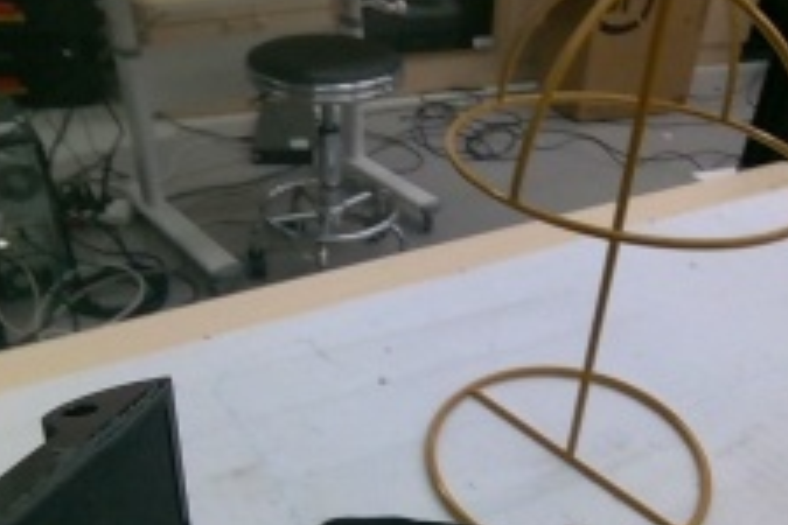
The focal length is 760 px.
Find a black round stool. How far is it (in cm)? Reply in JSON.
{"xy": [327, 68], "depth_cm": 147.4}
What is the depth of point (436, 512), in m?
0.39
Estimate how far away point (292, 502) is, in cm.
39.3
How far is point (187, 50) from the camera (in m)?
2.38
